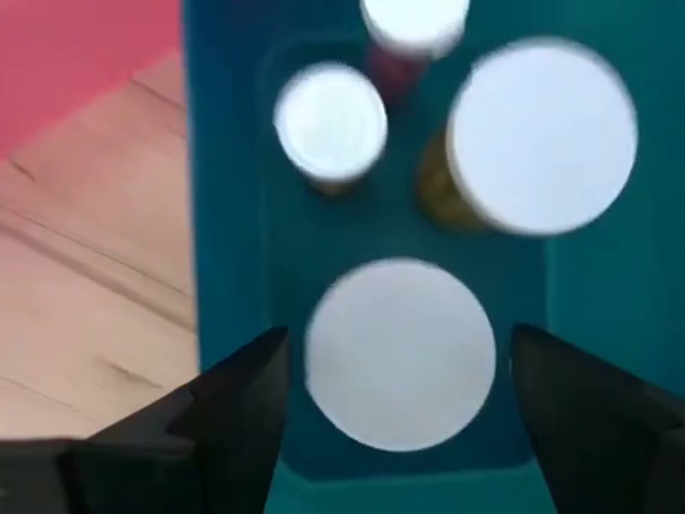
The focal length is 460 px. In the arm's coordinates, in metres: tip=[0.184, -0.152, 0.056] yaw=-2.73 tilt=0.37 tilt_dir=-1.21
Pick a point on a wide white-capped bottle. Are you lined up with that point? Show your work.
Wide white-capped bottle: at (400, 351)
Going straight down, the gripper lands at: (392, 337)
Gap right in the image ≈ 0.002 m
Gap up in the image ≈ -0.003 m
Image right, in the arm's axes = (cos(yaw), sin(yaw)) = (cos(-2.73), sin(-2.73)) = (-0.916, -0.400)
Image up, in the arm's axes = (-sin(yaw), cos(yaw)) = (0.400, -0.916)
Move = gap right · image right + gap up · image up = 0.002 · (-0.916, -0.400) + (-0.003) · (0.400, -0.916) = (-0.003, 0.002) m
New position = tip + move = (0.184, -0.152) + (-0.003, 0.002) = (0.181, -0.150) m
Length of the move = √((-0.003)² + 0.002²) = 0.004 m
Lined up (within 0.02 m)? 0.004 < 0.02, so yes
